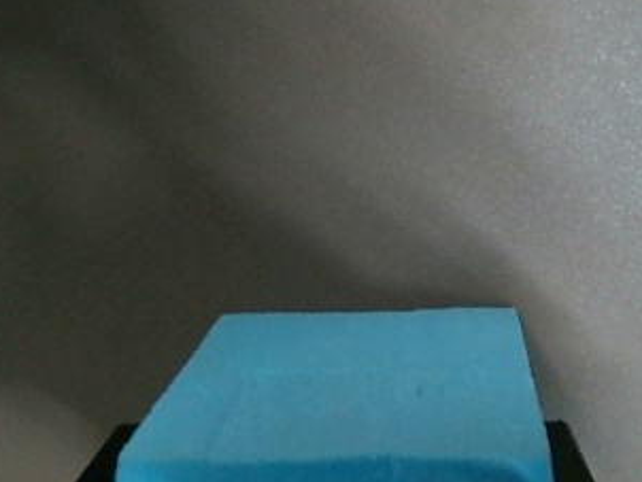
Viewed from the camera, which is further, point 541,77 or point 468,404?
point 541,77

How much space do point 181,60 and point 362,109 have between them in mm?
37

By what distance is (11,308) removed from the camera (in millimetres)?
181

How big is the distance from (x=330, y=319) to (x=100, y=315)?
1.93 inches

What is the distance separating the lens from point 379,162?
6.44 inches

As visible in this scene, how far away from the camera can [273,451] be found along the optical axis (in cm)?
11.8

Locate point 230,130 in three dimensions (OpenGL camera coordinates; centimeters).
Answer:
(-1.8, 2.2, -16.5)

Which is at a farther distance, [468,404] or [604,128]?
[604,128]

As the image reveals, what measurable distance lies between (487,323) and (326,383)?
3.9cm

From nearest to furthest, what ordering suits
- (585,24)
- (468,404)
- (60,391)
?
(468,404) → (585,24) → (60,391)

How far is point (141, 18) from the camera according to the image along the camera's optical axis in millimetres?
162

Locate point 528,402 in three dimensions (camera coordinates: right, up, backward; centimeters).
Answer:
(3.2, -2.5, -12.8)

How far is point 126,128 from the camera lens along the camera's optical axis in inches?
6.60

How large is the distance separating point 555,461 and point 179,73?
100mm

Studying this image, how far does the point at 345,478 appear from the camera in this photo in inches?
4.52

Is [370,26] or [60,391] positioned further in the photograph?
[60,391]

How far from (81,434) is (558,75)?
126 millimetres

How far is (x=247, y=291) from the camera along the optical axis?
17.4 centimetres

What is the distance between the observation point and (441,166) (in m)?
0.162

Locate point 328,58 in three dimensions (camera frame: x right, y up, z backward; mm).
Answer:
(2, 36, -159)

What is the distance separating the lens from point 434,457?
0.372 ft

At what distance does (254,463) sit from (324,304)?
0.060 meters

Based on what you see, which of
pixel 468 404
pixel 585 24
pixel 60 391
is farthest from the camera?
pixel 60 391
